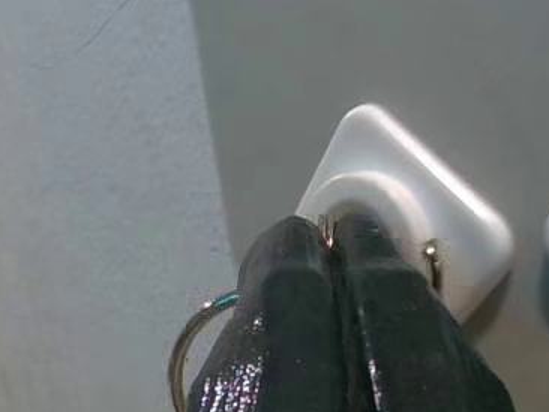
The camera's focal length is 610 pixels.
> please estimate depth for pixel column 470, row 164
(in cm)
Approximately 9.8 centimetres.
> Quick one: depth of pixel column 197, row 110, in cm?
The camera is 15.6 centimetres from pixel column 197, row 110.
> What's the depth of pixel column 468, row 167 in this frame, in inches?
About 3.9 inches.
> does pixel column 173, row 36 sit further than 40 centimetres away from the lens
no
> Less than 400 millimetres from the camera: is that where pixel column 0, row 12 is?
yes
